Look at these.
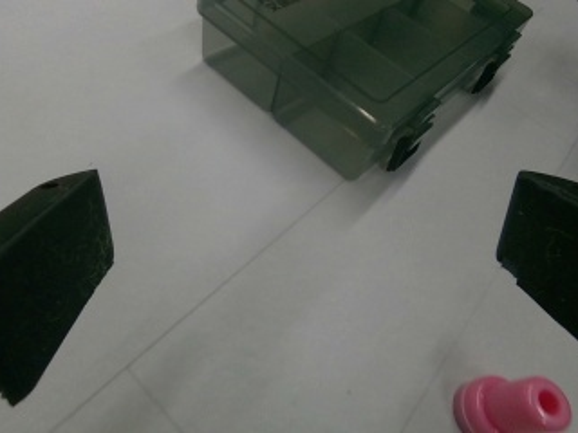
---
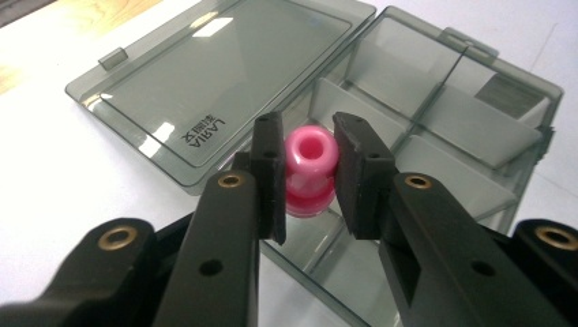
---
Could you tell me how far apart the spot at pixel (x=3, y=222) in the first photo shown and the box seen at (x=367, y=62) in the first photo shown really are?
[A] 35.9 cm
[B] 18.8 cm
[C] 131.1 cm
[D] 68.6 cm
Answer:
B
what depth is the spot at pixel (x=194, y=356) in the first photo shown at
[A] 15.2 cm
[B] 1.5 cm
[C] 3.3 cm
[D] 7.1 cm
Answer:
A
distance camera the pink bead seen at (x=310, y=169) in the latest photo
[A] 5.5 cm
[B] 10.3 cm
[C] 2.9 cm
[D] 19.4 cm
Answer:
B
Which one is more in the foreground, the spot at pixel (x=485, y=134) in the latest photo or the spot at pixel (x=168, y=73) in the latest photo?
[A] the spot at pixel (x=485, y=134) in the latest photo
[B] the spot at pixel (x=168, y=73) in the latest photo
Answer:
A
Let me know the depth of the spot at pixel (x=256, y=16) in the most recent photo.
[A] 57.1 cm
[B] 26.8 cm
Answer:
B
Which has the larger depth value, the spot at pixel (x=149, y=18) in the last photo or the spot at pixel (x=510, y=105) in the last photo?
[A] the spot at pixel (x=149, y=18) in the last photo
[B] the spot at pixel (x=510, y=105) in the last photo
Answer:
A
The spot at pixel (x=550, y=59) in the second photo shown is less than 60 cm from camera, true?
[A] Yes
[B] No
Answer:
A
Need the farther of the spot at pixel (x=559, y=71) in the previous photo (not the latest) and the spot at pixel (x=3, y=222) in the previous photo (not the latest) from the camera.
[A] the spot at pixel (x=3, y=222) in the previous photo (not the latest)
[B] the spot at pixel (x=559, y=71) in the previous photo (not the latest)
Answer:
B
